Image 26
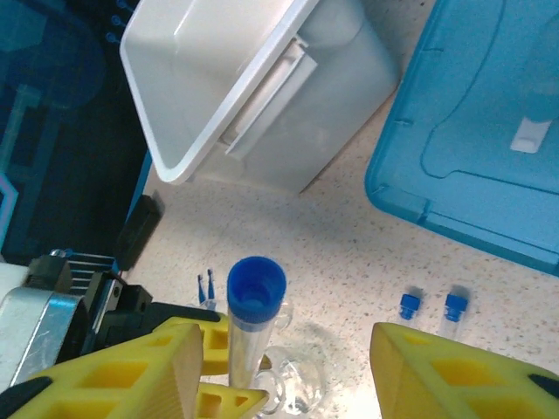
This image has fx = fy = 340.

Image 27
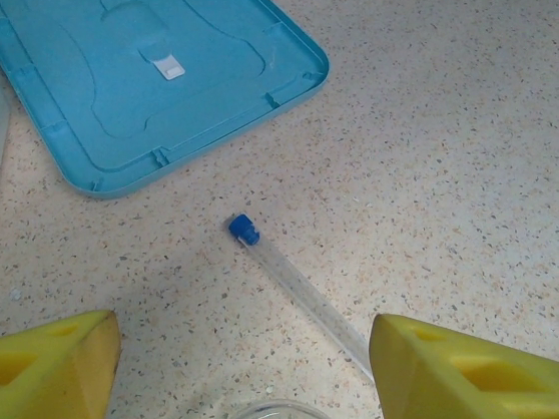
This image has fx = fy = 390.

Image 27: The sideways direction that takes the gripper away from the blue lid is right.
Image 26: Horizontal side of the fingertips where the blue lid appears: right
